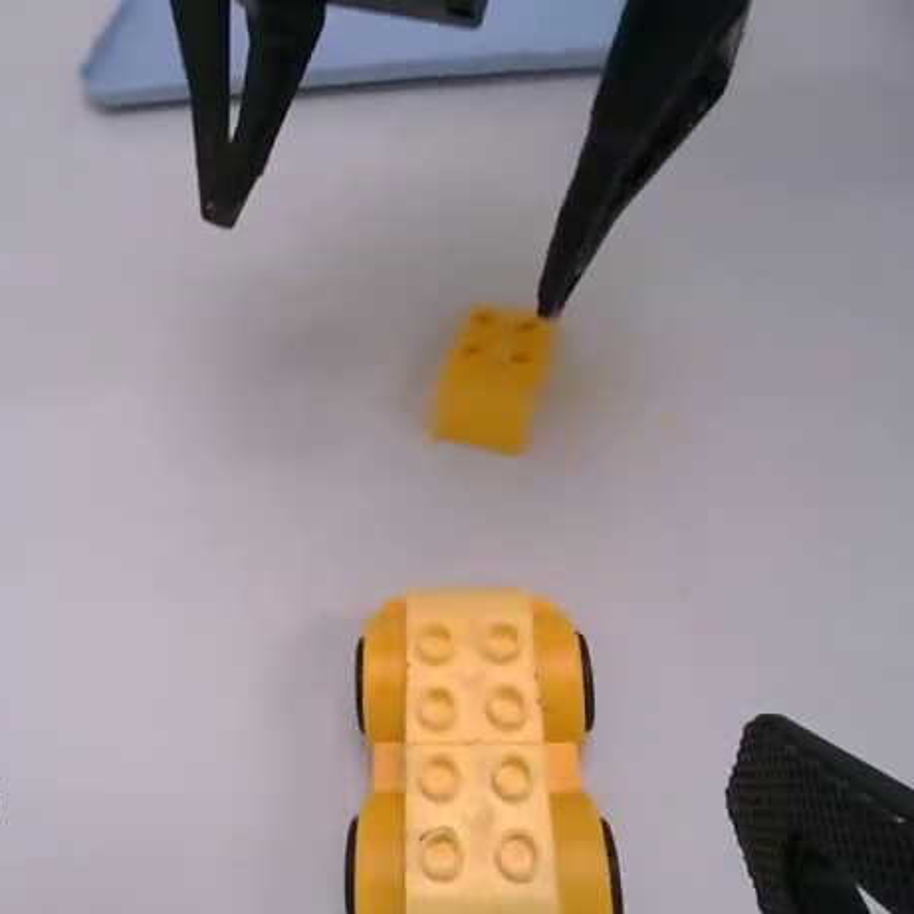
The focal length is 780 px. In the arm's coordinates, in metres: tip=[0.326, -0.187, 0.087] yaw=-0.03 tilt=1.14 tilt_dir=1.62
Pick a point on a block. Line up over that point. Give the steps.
Block: at (496, 381)
Going straight down, the gripper lands at: (438, 898)
Gap right in the image ≈ 0.029 m
Gap up in the image ≈ 0.157 m
Image right, in the arm's axes = (cos(yaw), sin(yaw)) = (cos(-0.03), sin(-0.03)) = (1.000, -0.030)
Image up, in the arm's axes = (-sin(yaw), cos(yaw)) = (0.030, 1.000)
Move = gap right × image right + gap up × image up = 0.029 × (1.000, -0.030) + 0.157 × (0.030, 1.000) = (0.034, 0.156) m
Target = tip + move = (0.326, -0.187) + (0.034, 0.156) = (0.360, -0.031) m
Length of the move = √(0.034² + 0.156²) = 0.160 m
Lined up before the move (within 0.02 m)? 0.160 ≥ 0.02, so no
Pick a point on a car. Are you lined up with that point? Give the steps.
Car: at (484, 786)
Going straight down, the gripper lands at: (438, 898)
Gap right in the image ≈ 0.012 m
Gap up in the image ≈ 0.022 m
Image right, in the arm's axes = (cos(yaw), sin(yaw)) = (cos(-0.03), sin(-0.03)) = (1.000, -0.030)
Image up, in the arm's axes = (-sin(yaw), cos(yaw)) = (0.030, 1.000)
Move = gap right × image right + gap up × image up = 0.012 × (1.000, -0.030) + 0.022 × (0.030, 1.000) = (0.013, 0.022) m
Target = tip + move = (0.326, -0.187) + (0.013, 0.022) = (0.339, -0.165) m
Length of the move = √(0.013² + 0.022²) = 0.026 m
Lined up (within 0.02 m)? 0.026 ≥ 0.02, so no
